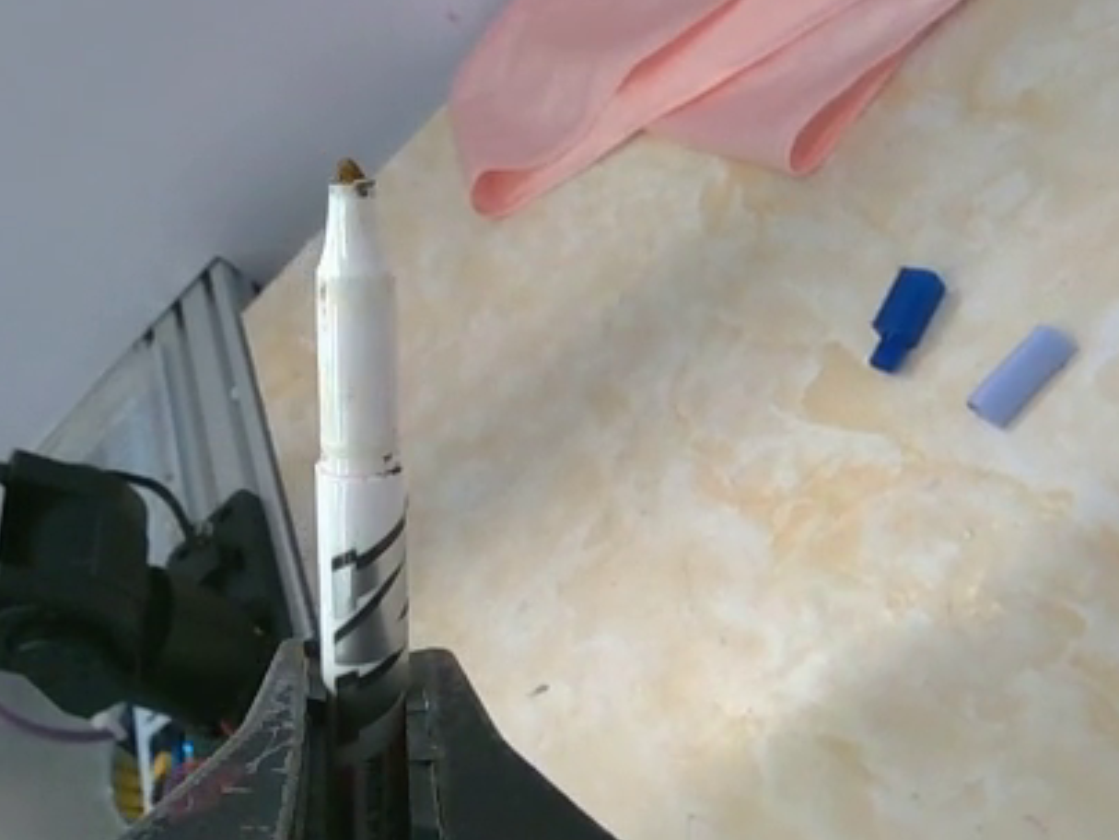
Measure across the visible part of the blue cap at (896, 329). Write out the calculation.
Physical size ≈ 3.5 cm
Edge pixels: (876, 368), (928, 271)
Apparent size = √((928 - 876)² + (368 - 271)²) = 110 px
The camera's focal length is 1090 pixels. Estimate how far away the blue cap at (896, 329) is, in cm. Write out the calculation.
Distance = focal length × physical size / apparent size = 1090 × 3.5 / 110 = 34.7 cm
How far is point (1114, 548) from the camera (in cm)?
29.0
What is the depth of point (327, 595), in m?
0.120
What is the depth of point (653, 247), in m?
0.451
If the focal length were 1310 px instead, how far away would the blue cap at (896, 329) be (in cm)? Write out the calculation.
Distance = focal length × physical size / apparent size = 1310 × 3.5 / 110 = 41.7 cm
